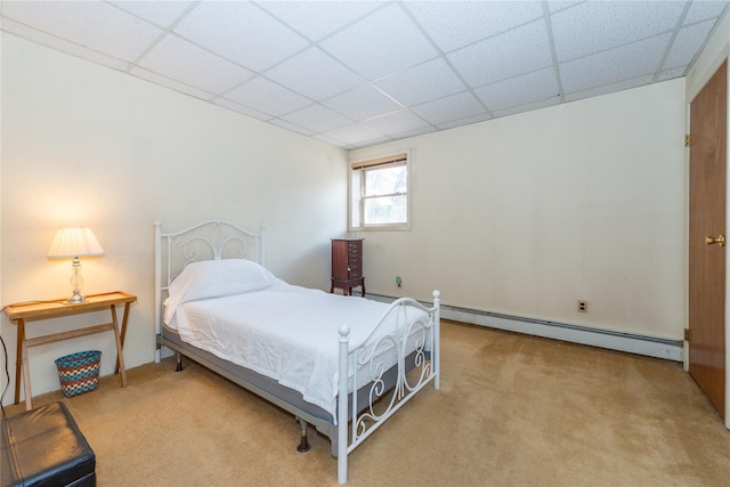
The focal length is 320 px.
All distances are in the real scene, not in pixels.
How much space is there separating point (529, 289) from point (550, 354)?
29.7 inches

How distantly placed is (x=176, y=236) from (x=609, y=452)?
3.55 metres

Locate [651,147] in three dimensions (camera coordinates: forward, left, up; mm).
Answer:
(2826, -2571, 859)

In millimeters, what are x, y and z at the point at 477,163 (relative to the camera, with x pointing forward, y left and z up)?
(3811, -1358, 965)

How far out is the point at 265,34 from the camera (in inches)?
82.8

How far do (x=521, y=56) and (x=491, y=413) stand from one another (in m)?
2.55

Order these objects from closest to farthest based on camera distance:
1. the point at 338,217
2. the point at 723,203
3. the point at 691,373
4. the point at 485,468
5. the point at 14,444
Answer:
the point at 14,444 < the point at 485,468 < the point at 723,203 < the point at 691,373 < the point at 338,217

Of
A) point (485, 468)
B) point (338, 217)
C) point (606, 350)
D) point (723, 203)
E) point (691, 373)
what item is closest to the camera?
point (485, 468)

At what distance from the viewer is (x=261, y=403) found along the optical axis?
2.16 meters

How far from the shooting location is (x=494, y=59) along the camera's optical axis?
242 centimetres

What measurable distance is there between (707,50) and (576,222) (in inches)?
60.5

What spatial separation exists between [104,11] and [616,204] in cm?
423

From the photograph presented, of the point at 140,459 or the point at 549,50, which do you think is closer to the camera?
the point at 140,459

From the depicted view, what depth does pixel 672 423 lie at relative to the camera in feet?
6.26

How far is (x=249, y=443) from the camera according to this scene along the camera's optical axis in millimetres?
1757

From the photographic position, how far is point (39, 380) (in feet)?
7.43

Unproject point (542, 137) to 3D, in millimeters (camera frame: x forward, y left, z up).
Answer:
(3377, -1899, 1136)

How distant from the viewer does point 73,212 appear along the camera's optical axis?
2389mm

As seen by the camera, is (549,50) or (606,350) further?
(606,350)

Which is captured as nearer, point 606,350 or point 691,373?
point 691,373

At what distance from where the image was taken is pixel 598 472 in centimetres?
154

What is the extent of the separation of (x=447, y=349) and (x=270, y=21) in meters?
3.04

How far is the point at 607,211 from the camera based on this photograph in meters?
3.05
